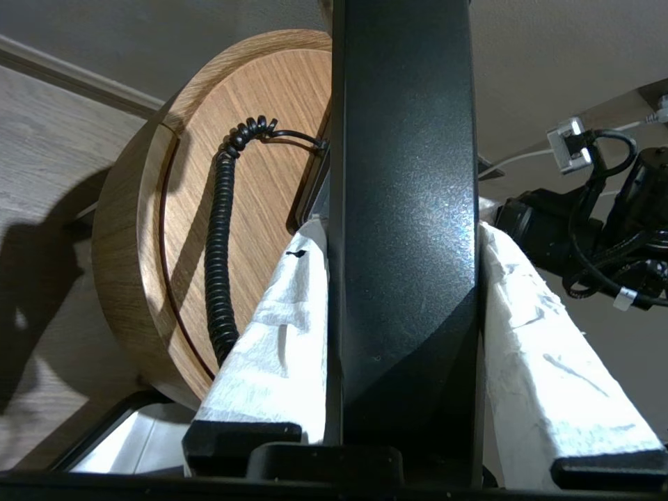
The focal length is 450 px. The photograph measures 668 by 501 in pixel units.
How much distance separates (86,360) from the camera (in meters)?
0.827

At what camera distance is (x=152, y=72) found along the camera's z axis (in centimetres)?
76.4

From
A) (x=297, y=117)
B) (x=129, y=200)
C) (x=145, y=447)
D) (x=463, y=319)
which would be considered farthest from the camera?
(x=145, y=447)

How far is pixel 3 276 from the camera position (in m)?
0.760

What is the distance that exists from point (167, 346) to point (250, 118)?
0.204 m

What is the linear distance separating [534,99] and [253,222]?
49.3 centimetres

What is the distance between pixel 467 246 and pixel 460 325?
0.057 ft

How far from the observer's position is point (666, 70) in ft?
1.862

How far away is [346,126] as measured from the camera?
0.103 meters

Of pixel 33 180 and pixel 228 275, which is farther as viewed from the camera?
pixel 33 180

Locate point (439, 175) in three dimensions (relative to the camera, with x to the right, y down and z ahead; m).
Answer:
(0.024, -0.017, 0.101)

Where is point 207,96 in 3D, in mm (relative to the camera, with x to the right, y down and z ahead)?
(-103, -127, 384)

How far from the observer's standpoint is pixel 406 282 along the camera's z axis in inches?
3.87

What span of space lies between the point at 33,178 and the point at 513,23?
77.0 cm

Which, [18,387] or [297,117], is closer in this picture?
[297,117]

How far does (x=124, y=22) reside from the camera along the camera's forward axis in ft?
2.148

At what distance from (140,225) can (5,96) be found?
0.625 meters

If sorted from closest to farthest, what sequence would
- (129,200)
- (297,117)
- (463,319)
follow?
1. (463,319)
2. (129,200)
3. (297,117)

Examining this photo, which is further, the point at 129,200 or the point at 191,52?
the point at 191,52

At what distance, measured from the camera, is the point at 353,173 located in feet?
0.334

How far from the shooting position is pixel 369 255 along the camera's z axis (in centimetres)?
9.9

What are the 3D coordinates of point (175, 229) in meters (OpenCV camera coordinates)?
(-0.119, -0.016, 0.350)
